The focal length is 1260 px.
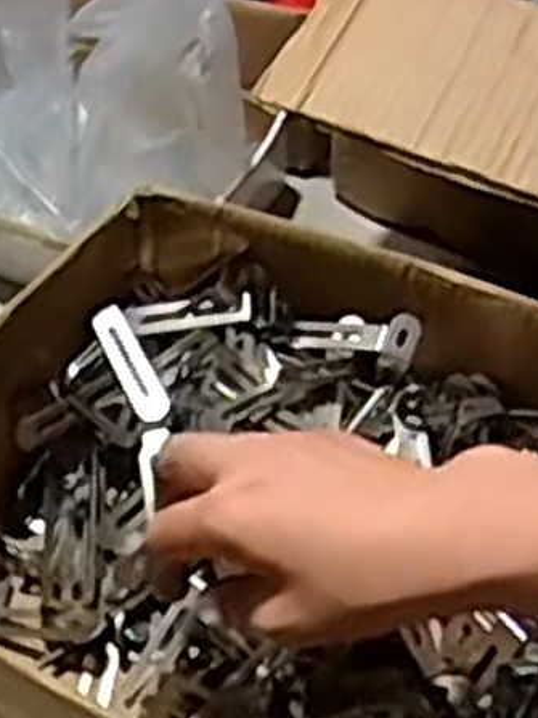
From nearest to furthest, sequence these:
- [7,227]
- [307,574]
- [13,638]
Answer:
[307,574]
[13,638]
[7,227]

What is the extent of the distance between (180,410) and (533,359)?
17.7cm

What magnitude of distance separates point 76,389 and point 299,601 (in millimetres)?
216

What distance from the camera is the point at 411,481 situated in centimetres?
47.9

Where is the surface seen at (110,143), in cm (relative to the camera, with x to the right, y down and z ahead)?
(-9.8, -13.2, 77.0)

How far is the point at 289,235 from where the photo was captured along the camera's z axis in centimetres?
64.9

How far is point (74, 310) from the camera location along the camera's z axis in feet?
2.15

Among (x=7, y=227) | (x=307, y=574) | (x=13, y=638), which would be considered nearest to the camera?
(x=307, y=574)

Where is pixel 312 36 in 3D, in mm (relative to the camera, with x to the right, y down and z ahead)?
(23, -174, 665)

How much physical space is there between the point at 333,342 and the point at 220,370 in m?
0.06

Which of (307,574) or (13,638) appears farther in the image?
(13,638)

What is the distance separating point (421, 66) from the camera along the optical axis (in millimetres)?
642

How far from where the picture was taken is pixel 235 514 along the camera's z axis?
0.48 metres

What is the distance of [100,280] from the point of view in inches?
26.40

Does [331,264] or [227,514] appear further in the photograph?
[331,264]

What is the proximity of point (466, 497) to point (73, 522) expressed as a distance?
243 millimetres

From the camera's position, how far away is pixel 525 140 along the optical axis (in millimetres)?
629

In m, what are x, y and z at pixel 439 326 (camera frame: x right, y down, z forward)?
(0.086, -0.016, 0.637)

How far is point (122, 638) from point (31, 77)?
0.39 metres

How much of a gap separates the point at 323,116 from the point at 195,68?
9.7 centimetres

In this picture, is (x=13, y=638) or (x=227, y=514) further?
(x=13, y=638)

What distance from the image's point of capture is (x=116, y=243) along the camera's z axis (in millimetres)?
674

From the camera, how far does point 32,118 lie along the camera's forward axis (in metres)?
0.82
